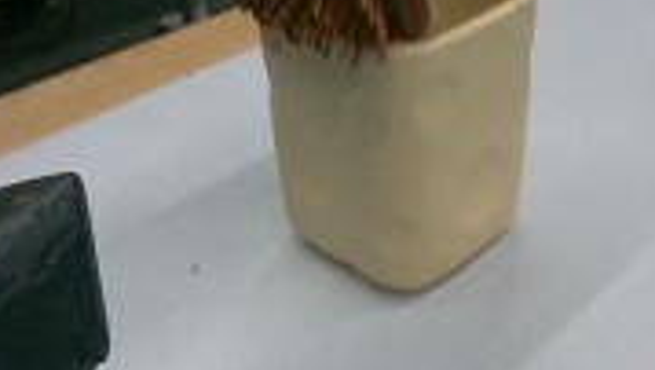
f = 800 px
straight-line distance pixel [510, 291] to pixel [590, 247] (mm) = 47
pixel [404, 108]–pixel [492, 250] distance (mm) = 103
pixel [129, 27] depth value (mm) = 2133
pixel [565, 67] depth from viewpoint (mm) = 471
